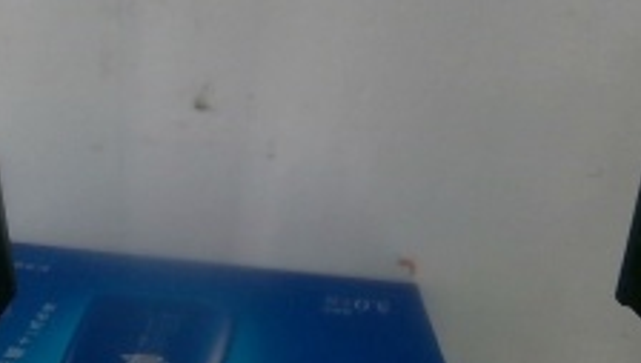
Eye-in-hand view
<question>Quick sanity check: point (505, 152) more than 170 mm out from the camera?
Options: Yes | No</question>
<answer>Yes</answer>
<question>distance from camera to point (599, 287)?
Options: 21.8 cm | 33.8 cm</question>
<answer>33.8 cm</answer>
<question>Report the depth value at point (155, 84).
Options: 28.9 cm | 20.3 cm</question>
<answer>28.9 cm</answer>
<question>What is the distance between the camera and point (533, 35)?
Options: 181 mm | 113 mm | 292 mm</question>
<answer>292 mm</answer>
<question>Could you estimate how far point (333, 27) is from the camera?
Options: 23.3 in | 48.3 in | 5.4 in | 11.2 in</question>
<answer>11.2 in</answer>
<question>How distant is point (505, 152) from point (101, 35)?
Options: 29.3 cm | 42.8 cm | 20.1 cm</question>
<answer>20.1 cm</answer>
